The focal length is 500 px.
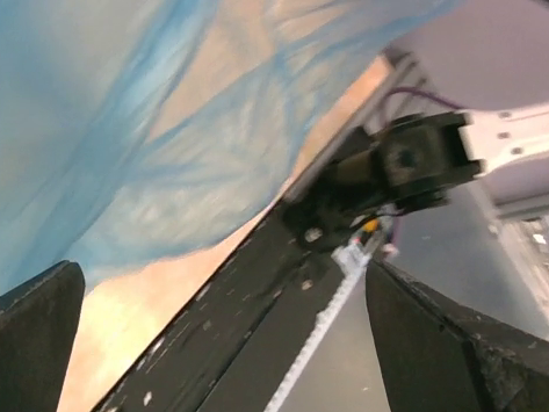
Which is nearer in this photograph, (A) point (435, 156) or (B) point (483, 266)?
(A) point (435, 156)

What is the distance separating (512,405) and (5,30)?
1.325ft

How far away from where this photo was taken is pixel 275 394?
1.483 feet

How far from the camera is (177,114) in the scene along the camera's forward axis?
0.45 metres

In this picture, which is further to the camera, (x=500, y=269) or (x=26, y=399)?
(x=500, y=269)

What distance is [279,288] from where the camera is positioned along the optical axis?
19.15 inches

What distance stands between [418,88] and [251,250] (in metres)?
0.43

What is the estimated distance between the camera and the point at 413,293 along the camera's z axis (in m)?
0.12

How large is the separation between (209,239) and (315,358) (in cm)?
16.0

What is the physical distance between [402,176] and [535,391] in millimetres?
414

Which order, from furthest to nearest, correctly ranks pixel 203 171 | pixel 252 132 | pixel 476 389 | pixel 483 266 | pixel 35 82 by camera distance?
pixel 483 266 → pixel 252 132 → pixel 203 171 → pixel 35 82 → pixel 476 389

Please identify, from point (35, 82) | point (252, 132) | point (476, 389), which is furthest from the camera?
point (252, 132)

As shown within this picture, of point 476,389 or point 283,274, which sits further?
point 283,274

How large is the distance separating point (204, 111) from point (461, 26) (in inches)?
16.82

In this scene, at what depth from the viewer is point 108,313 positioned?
0.37 meters

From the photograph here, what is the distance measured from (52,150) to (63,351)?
27.6cm

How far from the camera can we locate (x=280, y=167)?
0.53 metres

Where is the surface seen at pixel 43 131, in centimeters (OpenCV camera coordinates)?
(-17.5, -5.6, 36.3)

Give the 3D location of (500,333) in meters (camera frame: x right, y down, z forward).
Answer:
(0.040, 0.023, 0.094)

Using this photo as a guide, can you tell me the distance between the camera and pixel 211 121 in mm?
478

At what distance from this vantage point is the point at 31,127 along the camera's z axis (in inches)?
14.05

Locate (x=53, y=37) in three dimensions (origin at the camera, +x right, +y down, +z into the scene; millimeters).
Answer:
(-178, -136, 385)

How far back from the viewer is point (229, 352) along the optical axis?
43.1 cm
